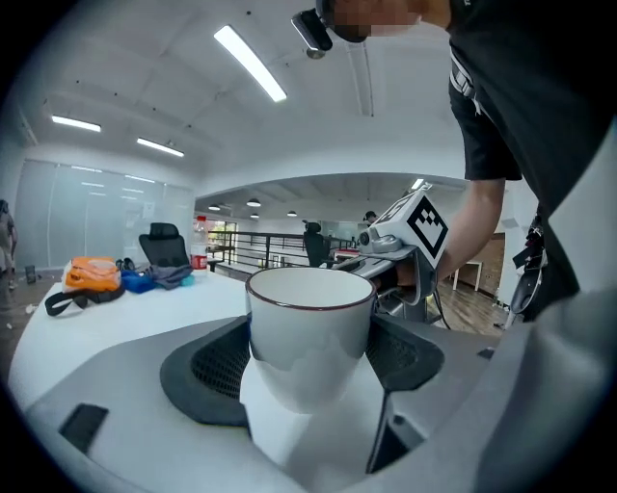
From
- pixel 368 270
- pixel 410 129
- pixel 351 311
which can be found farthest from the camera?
pixel 410 129

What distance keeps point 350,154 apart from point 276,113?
199.3 cm

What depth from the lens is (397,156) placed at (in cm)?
204.0

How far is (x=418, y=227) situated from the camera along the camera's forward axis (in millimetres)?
134

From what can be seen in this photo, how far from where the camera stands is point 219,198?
181.75 inches

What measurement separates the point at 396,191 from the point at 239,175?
182.05 inches

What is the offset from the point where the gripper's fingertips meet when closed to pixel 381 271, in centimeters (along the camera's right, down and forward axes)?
(6.4, -2.7, 3.0)

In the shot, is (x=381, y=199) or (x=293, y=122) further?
(x=381, y=199)

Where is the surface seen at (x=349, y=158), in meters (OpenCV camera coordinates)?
(0.691, -1.563, 2.336)

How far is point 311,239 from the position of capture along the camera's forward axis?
1755 millimetres

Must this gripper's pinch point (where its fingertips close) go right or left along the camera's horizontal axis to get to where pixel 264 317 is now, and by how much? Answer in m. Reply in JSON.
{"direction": "left", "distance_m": 0.028}

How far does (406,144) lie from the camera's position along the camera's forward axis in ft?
6.44

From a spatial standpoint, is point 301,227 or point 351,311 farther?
point 301,227

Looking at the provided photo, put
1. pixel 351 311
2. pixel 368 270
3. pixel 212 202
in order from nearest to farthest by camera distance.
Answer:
pixel 351 311 → pixel 368 270 → pixel 212 202

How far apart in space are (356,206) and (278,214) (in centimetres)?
306.8

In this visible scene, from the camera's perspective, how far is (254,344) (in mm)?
66

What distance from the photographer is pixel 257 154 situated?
302.2 centimetres

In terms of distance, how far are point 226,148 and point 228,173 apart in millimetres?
928

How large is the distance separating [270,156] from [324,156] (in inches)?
50.11

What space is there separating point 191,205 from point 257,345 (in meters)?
5.65

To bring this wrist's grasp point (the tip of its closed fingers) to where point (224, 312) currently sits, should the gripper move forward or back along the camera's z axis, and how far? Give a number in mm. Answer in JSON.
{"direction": "forward", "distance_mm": 167}

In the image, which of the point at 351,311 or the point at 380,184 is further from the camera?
the point at 380,184

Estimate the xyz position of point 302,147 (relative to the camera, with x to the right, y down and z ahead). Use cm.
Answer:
(-17.6, -199.4, 263.7)

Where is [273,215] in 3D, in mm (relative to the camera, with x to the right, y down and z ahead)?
(-1541, -1244, 5804)

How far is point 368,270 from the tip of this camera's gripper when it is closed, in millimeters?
70

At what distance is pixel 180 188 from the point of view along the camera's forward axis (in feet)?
11.41

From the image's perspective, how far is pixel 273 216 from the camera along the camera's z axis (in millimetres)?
5805
